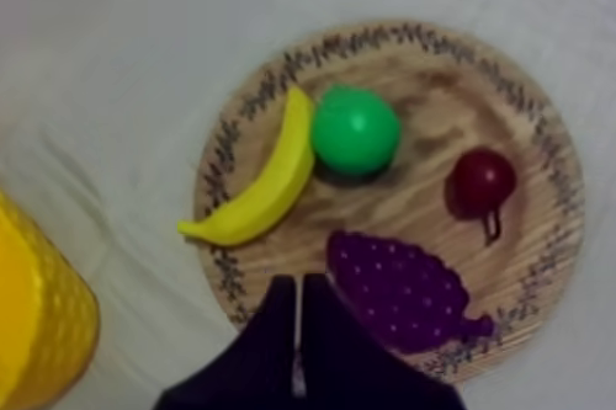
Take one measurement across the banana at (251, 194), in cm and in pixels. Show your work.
Actual span ≈ 12.5 cm
Endpoints: (211, 243), (311, 122)
Apparent span = √((311 - 211)² + (243 - 122)²) = 157 px
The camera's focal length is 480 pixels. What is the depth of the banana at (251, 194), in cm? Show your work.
Distance = focal length · actual span / apparent span = 480 · 12.5 / 157 = 38.2 cm
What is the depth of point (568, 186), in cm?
34.0
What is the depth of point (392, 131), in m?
0.346
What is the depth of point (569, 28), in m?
0.385
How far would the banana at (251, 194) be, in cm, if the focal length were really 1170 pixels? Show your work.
Distance = focal length · actual span / apparent span = 1170 · 12.5 / 157 = 93.2 cm
